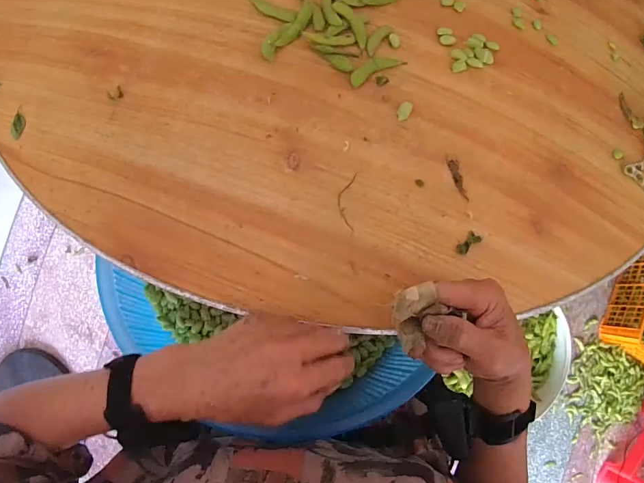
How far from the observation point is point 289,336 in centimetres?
29.2

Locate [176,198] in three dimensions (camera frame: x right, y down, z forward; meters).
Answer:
(-0.128, -0.039, 0.353)

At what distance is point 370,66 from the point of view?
0.366m

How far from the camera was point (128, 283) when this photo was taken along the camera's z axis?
43.5 cm

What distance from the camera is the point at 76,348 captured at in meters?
1.040

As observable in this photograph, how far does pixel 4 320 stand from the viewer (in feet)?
3.469

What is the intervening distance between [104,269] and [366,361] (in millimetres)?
321

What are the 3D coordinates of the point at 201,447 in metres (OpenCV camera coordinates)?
(-0.099, 0.170, 0.308)

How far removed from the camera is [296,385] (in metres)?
0.273

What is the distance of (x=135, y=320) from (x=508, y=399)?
37.8 centimetres

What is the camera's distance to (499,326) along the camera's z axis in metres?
0.293

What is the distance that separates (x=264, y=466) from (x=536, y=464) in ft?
3.882

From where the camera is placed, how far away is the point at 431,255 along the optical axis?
35.8cm

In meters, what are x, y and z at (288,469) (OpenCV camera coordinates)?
(-0.023, 0.173, 0.284)

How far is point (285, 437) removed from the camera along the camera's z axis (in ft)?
1.117

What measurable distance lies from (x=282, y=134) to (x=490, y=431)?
13.03 inches
